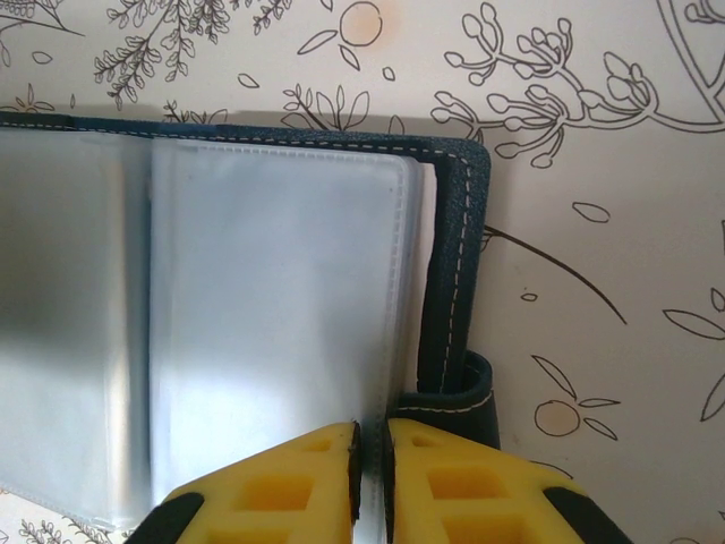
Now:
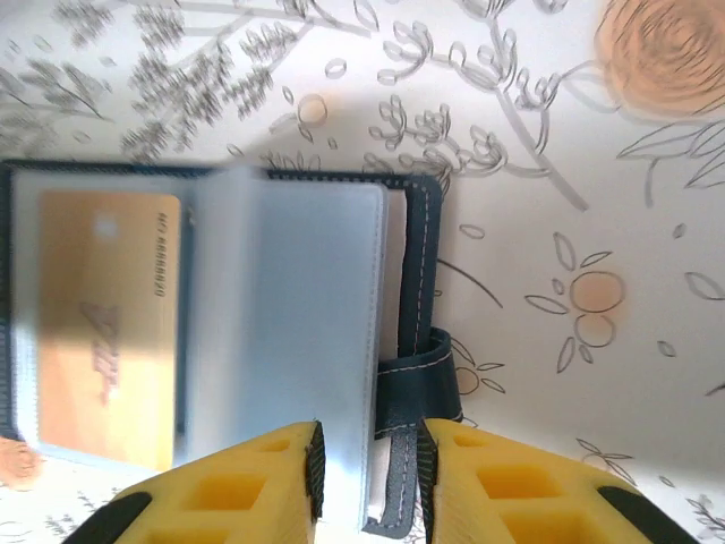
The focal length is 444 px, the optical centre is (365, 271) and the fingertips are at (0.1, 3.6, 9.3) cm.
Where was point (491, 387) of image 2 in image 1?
[597, 430]
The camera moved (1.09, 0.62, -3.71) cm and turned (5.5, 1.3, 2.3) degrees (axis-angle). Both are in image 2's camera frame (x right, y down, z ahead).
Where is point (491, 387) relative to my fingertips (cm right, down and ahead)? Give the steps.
Same point in image 1: (597, 430)
Lens distortion: small
Corrected for the turn = (597, 430) rotated by (-5.5, -1.3, -2.3) degrees = (600, 468)
Disparity in x = 600 − 491 = 109 px
Pixels from centre = 600 − 365 = 235 px
Depth = (focal length × move right − pixels from centre × move ahead) / disparity = (444 × 1.09 − 235 × (-3.71)) / 109 = (483.96 − (-871.85)) / 109 = 1355.81 / 109 = 12.4 cm
Right of the camera = (x − centre x) × depth / focal length = (491 − 365) × 12.4 / 444 = 3.5 cm
Down from the camera = (y − centre y) × depth / focal length = (387 − 271) × 12.4 / 444 = 3.2 cm
From the fingertips = (right, down, depth) − fingertips = (3.5, 3.2, 12.4) − (0.1, 3.6, 9.3) = (3.4, -0.4, 3.1) cm
Would closing now pinch that exact spot? no
